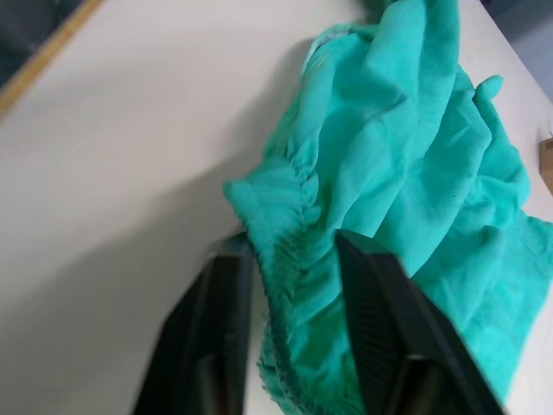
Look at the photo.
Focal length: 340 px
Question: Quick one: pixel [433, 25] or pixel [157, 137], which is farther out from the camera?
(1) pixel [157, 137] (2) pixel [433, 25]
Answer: (2)

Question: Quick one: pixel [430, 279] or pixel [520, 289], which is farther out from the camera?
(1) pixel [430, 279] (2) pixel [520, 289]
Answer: (2)

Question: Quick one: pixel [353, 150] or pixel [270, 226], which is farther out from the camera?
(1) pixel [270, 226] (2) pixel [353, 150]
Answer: (2)

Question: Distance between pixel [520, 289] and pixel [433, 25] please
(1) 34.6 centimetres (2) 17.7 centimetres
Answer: (2)

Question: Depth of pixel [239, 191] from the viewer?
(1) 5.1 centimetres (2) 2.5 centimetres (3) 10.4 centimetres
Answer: (3)

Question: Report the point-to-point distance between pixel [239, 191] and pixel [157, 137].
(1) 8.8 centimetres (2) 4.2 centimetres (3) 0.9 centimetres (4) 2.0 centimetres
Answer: (2)

